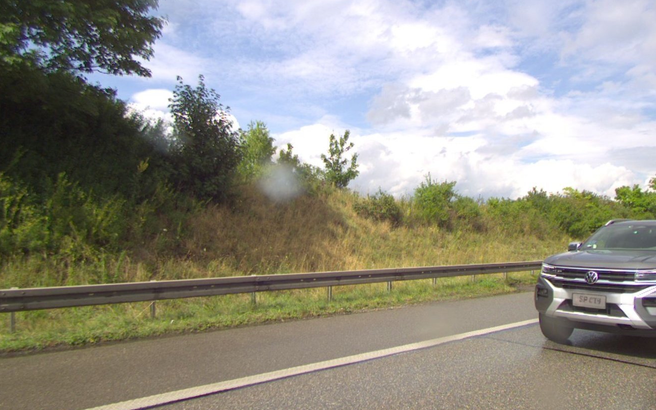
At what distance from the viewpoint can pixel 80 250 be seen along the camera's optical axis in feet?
35.7

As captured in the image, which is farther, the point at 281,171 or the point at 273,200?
the point at 281,171

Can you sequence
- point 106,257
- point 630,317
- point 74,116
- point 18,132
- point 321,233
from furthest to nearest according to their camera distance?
point 321,233 → point 74,116 → point 18,132 → point 106,257 → point 630,317

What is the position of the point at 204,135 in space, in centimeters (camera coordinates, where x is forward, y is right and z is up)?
(1536, -376, 202)

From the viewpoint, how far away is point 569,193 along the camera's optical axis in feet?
137

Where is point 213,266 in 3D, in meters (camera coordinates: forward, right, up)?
(12.48, -2.89, -1.50)

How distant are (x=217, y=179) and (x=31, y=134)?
4861 mm

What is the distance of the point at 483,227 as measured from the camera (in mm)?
29083

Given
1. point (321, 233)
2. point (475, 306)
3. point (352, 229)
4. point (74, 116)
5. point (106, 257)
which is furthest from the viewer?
point (352, 229)

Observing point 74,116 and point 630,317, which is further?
point 74,116

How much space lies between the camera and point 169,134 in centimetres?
1466

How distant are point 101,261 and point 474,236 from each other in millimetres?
21083

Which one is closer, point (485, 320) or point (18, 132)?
point (485, 320)

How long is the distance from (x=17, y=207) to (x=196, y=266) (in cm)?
402

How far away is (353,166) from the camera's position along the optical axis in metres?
26.8

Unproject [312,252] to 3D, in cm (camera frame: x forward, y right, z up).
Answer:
(1636, -51, -152)

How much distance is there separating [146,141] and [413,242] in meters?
12.0

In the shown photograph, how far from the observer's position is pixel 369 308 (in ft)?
34.3

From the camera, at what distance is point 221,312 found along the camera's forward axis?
8.88m

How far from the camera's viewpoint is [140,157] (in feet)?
48.4

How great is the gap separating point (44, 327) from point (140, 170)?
663 centimetres

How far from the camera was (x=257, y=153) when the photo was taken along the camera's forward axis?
39.5 meters

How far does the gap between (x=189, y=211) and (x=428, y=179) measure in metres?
17.2
